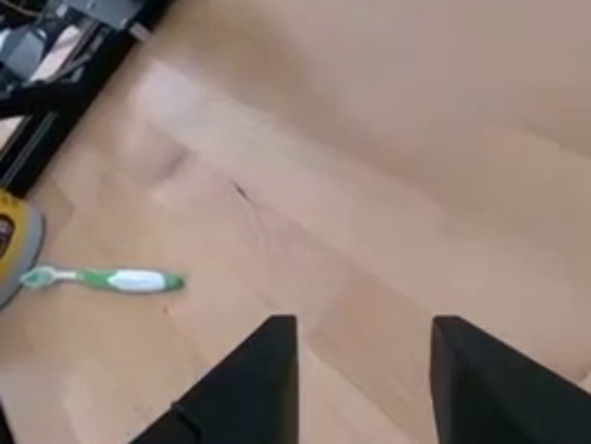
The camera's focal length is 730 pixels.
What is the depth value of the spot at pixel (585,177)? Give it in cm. 30.5 cm from the camera.
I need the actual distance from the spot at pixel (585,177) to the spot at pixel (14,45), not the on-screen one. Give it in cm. Roughly 309.3 cm.
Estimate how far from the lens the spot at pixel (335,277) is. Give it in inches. Its depth is about 14.7 in.
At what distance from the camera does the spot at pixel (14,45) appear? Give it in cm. Maybe 302.1 cm.
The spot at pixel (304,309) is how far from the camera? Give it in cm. 37.7 cm from the camera.
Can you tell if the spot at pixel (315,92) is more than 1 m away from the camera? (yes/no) No.
